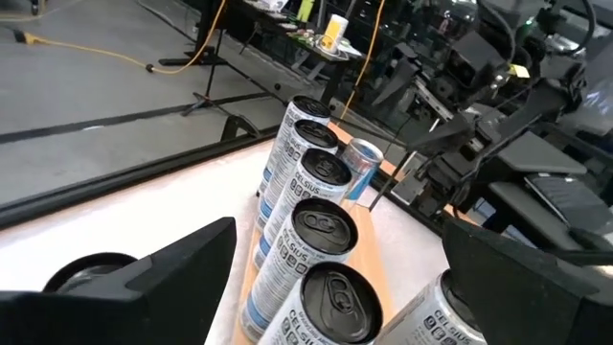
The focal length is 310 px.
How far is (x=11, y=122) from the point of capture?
1.53 meters

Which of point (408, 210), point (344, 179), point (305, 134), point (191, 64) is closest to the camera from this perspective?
point (344, 179)

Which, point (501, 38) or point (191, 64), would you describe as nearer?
point (501, 38)

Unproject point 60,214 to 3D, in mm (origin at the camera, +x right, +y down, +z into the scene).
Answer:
(-304, 47, 375)

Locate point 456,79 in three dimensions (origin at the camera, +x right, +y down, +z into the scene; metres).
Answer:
(0.185, -0.121, 0.387)

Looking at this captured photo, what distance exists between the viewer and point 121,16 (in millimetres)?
3073

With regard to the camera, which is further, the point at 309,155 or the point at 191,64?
the point at 191,64

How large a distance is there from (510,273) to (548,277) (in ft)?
0.04

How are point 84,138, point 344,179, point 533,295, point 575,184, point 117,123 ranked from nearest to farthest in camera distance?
point 533,295
point 344,179
point 575,184
point 84,138
point 117,123

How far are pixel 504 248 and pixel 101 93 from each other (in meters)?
2.43

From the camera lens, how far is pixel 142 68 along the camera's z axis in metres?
2.44

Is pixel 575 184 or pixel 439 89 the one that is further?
pixel 575 184

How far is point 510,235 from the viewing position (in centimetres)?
86.9

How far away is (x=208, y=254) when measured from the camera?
8.4cm

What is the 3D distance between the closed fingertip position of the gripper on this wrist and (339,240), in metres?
0.13

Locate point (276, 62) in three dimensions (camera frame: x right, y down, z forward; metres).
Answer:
(-0.377, -1.286, 3.535)

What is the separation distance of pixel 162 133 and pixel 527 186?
1.88 meters

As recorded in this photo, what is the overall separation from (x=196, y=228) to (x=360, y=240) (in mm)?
247

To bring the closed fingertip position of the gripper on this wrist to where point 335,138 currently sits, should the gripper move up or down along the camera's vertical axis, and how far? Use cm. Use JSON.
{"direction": "up", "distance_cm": 6.2}

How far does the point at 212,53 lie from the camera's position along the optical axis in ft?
9.48

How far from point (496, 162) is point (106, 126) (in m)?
1.94

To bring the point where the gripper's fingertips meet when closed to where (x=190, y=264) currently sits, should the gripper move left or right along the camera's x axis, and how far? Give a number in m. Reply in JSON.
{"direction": "left", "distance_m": 0.039}

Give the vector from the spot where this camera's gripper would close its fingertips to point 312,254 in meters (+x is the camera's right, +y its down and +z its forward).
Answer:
(-0.008, 0.038, 0.114)

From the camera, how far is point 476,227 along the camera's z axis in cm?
9.3

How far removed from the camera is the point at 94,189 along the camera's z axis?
0.41 metres

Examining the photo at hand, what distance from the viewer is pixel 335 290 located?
0.638 ft

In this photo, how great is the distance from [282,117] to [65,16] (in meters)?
2.02
